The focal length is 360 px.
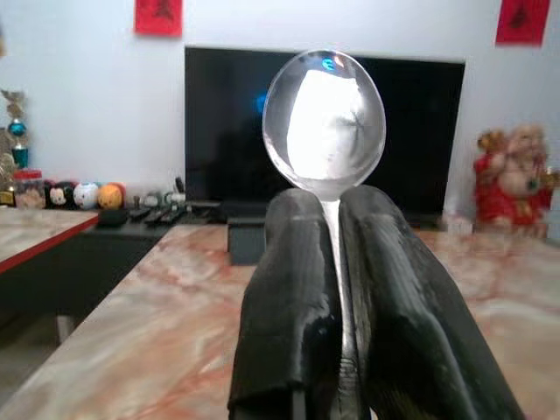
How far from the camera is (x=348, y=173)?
118 mm

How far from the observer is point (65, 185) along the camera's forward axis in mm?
1481

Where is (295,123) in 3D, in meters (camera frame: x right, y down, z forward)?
(0.005, -0.027, 0.119)

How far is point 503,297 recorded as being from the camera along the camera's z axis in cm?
52.5

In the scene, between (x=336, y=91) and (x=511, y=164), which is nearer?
(x=336, y=91)

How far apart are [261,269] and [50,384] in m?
0.361

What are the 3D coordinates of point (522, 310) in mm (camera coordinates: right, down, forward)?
(338, 148, 489)

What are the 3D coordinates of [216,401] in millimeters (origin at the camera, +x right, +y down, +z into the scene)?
(-55, 173, 308)

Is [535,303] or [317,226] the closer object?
[317,226]

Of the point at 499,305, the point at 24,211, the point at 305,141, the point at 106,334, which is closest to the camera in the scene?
the point at 305,141

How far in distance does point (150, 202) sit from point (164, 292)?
1.076 meters

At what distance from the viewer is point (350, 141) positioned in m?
0.117

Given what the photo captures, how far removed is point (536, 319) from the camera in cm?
46.4

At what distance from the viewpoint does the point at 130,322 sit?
42.9cm

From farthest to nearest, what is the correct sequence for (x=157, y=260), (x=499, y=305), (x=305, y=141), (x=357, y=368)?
(x=157, y=260), (x=499, y=305), (x=305, y=141), (x=357, y=368)

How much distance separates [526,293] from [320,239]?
60.9cm

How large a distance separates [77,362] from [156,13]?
140.6 centimetres

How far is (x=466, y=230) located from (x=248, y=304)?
1510mm

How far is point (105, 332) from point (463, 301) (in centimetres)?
43.5

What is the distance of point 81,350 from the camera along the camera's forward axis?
1.223 ft

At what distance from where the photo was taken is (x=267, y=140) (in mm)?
121

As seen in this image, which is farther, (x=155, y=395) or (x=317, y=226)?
(x=155, y=395)

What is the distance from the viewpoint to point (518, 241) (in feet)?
2.817
